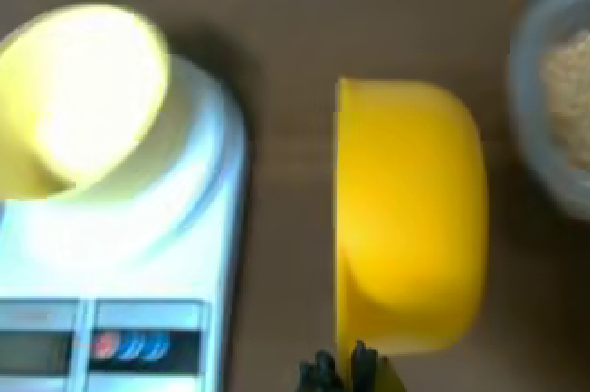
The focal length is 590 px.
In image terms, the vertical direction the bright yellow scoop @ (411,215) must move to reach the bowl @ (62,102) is up.
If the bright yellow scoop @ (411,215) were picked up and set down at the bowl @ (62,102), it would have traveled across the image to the left.
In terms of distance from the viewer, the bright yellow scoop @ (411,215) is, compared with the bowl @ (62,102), closer.
